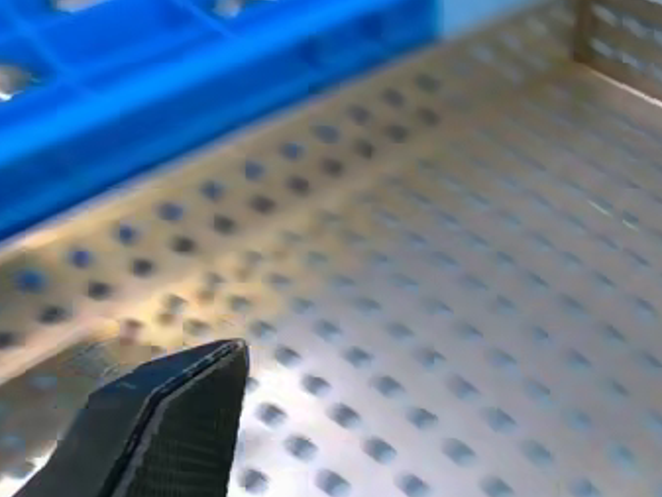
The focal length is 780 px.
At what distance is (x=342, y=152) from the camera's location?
0.282 meters

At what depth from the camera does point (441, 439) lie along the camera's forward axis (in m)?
0.201

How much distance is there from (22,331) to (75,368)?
0.062 feet

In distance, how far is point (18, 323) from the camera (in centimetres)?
24.0

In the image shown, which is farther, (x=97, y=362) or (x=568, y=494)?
(x=97, y=362)

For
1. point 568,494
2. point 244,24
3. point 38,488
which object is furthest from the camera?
point 244,24

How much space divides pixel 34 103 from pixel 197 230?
0.272ft

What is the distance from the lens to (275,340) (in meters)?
0.238

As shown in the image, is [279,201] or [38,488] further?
[279,201]

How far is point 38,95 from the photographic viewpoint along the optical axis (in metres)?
0.294

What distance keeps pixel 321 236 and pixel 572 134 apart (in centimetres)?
10.5

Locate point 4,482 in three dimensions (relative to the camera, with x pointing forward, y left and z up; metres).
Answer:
(0.216, 0.087, -0.063)

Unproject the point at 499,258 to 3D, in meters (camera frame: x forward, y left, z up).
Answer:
(0.247, -0.055, -0.003)

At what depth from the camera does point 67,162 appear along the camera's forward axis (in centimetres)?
24.1

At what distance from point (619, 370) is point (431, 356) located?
54 mm

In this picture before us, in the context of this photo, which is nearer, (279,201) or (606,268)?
(606,268)

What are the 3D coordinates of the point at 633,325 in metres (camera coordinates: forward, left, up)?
(0.216, -0.088, -0.022)

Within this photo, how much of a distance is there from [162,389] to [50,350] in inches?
7.03

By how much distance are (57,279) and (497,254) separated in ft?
0.446

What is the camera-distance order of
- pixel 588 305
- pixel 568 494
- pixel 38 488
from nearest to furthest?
pixel 38 488
pixel 568 494
pixel 588 305

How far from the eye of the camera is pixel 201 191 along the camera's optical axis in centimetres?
25.6

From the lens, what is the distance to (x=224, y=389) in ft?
0.317

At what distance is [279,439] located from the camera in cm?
21.1
